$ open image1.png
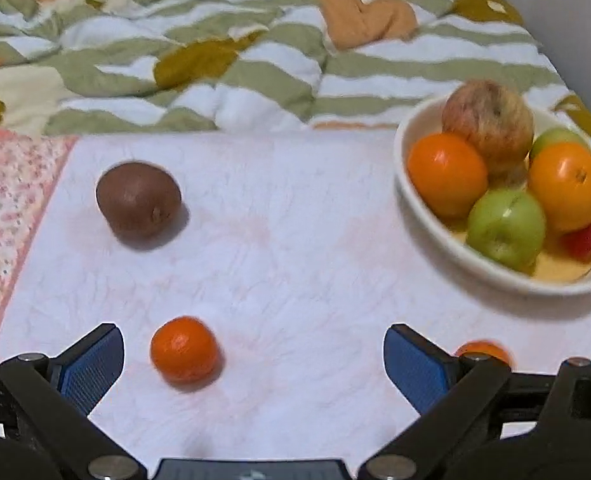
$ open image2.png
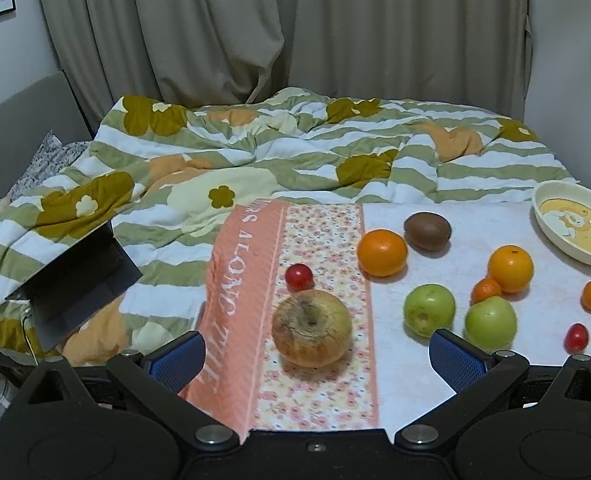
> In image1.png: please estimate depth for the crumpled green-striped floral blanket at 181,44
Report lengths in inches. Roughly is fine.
31 in from the camera.
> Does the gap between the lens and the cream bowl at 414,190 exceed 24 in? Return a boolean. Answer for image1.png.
false
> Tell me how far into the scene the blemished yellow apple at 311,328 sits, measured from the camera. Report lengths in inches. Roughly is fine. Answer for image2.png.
Roughly 11 in from the viewpoint.
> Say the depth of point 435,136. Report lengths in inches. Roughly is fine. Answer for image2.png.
Roughly 39 in from the viewpoint.
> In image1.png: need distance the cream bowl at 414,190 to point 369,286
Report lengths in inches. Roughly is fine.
Approximately 3 in.
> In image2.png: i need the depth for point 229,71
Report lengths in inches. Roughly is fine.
That's 53 in.
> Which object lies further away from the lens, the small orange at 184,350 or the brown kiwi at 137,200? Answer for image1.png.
It would be the brown kiwi.
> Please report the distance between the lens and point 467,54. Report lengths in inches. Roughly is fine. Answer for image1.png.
I'd estimate 32 in.
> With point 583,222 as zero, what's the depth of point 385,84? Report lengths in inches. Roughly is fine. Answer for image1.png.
The gap is 19 in.
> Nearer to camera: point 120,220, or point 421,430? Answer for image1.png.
The closer one is point 421,430.
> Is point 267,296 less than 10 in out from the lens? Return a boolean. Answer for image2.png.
false
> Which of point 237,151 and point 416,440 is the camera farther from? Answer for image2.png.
Point 237,151 is more distant.
